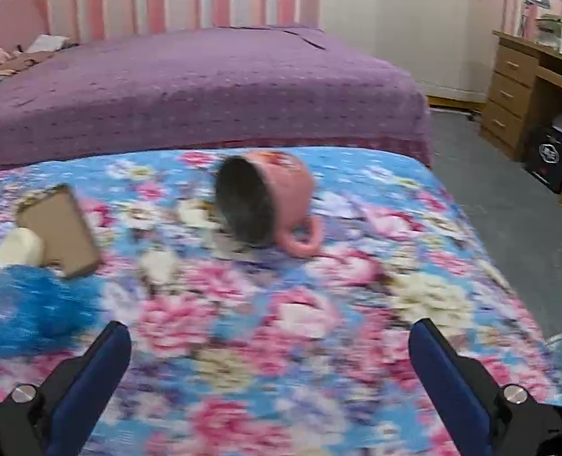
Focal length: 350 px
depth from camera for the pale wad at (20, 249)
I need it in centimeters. Roughly 24.0 cm.
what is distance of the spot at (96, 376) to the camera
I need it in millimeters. That's 81 mm.
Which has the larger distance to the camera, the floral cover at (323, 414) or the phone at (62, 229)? The phone sits farther back.
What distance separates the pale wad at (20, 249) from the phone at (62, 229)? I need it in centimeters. 6.2 cm
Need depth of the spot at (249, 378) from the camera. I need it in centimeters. Looks like 20.1 cm.
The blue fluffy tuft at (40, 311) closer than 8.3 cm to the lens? No.
